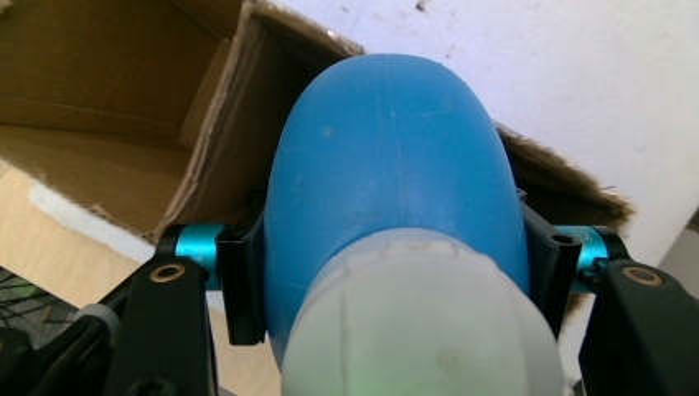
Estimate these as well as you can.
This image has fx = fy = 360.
1. Estimate the distance from the camera to pixel 286,101.
I'd estimate 20.3 cm.
2. Using depth, how far is pixel 79,154 from pixel 220,134?
Close to 8.9 cm.
3. how much deeper in the frame is pixel 220,134 than pixel 600,233
5.2 cm.
4. I'd like to know the distance between pixel 286,101 and pixel 600,315.
Estimated: 17.6 cm.
